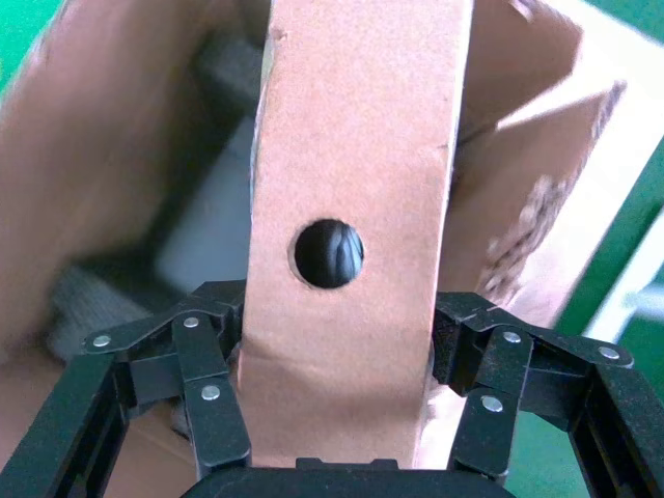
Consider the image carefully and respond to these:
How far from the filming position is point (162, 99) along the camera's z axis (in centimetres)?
40.3

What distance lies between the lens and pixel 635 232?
0.484 metres

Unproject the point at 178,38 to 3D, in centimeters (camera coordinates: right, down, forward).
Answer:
(-13.4, -18.4, 38.7)

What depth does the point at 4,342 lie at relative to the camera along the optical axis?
1.240 ft

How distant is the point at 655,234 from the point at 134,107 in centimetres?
52.2

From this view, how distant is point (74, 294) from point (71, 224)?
2.51 inches

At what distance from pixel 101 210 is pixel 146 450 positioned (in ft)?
0.714

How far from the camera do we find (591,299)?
1.601 feet

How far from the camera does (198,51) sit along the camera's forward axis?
0.409m

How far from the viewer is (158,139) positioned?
1.396 feet

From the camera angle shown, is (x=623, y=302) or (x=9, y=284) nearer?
(x=9, y=284)

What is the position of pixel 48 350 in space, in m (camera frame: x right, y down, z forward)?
(-0.269, 0.096, 0.405)

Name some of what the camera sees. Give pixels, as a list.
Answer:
- box (348,156)
- carton (61,167)

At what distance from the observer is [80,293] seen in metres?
0.393

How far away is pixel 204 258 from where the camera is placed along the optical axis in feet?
1.600

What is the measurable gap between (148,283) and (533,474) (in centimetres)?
45.9

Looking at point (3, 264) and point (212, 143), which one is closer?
point (3, 264)
